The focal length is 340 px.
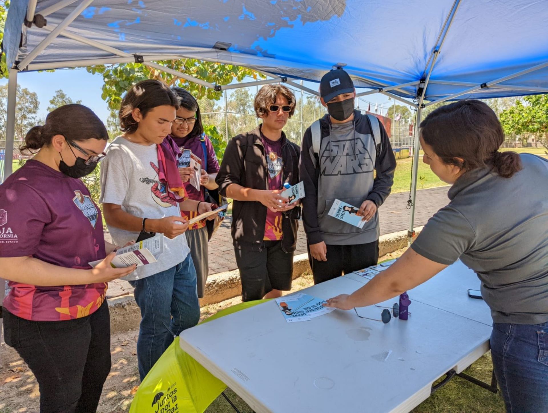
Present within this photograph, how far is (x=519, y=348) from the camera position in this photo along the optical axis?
1257 millimetres

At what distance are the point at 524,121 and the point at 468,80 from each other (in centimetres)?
1259

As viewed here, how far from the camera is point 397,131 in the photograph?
22.6 meters

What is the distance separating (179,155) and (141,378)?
1.47m

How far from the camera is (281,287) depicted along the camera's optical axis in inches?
103

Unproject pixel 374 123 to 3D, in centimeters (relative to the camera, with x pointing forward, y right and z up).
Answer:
(237, 69, 57)

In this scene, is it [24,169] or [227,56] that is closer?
[24,169]

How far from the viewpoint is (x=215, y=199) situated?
2.92 m

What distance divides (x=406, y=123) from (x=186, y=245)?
82.9ft

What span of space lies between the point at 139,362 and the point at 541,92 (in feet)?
15.8

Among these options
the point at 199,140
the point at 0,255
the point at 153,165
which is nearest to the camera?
the point at 0,255

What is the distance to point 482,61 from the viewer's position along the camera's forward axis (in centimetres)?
337

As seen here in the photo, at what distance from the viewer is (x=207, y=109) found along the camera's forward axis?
1095 cm

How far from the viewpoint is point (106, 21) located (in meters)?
1.88

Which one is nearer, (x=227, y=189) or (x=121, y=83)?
(x=227, y=189)

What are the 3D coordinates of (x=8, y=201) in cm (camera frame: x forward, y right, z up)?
(122, -94, 2)

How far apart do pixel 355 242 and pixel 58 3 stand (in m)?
2.03

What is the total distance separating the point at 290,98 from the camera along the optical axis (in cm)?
242

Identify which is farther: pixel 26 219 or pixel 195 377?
pixel 195 377

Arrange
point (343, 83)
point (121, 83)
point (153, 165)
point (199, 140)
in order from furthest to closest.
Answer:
1. point (121, 83)
2. point (199, 140)
3. point (343, 83)
4. point (153, 165)

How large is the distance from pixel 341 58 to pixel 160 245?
2.46 metres

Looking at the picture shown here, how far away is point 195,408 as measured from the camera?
4.77 feet

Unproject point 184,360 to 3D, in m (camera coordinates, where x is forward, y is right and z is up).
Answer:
(1.55, -0.40, -0.69)
